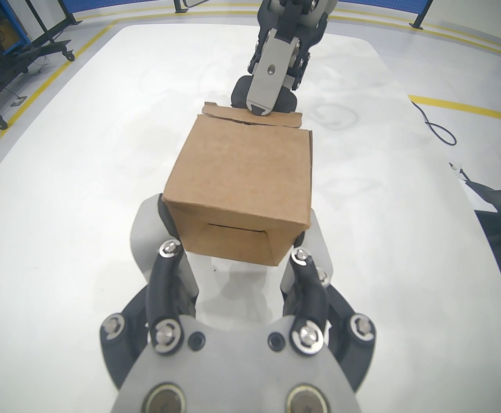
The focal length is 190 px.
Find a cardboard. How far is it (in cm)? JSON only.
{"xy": [237, 195], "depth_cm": 9.3}
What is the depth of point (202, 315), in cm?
14.4
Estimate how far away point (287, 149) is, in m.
0.112
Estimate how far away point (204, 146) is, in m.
0.112
